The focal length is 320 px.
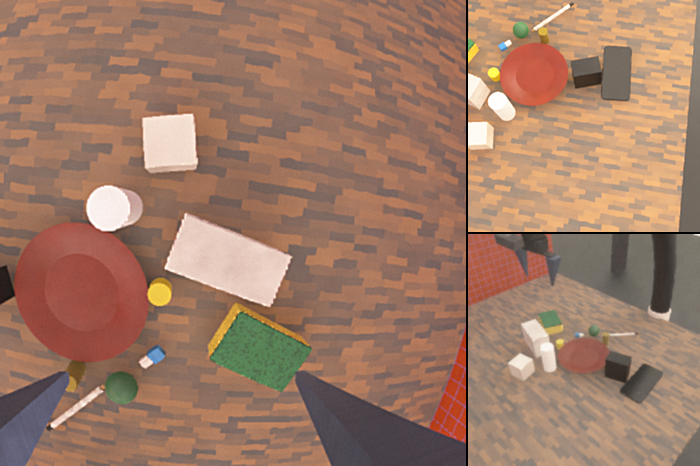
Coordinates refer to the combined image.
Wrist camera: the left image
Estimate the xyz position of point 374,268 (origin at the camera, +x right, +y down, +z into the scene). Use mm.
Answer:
(196, 49, 413)

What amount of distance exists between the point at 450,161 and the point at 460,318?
0.270 m

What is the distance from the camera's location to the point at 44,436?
0.363m

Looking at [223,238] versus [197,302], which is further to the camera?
[197,302]

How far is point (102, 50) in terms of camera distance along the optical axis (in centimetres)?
33.4

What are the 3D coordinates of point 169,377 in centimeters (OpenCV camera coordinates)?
(-8.2, 19.0, 38.3)

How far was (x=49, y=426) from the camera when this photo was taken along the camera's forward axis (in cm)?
35.6

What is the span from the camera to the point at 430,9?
0.398 metres

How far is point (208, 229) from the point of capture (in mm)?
297

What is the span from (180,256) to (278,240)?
0.140 meters

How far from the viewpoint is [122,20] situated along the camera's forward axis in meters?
0.333

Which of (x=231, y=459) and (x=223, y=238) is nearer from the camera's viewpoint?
(x=223, y=238)

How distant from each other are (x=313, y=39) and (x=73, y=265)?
0.428 meters

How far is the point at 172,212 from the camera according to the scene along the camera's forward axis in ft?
1.201

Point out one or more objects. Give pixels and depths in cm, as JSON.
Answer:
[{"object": "cap", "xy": [159, 291], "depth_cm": 34.4}, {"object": "plate", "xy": [82, 291], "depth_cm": 35.4}, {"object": "cylinder", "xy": [113, 208], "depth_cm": 27.0}, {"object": "ball", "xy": [122, 387], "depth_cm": 33.6}, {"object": "plug", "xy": [153, 355], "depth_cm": 36.3}, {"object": "block", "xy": [227, 260], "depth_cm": 30.2}]

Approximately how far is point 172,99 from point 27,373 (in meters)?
0.417

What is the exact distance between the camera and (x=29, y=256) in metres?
0.330
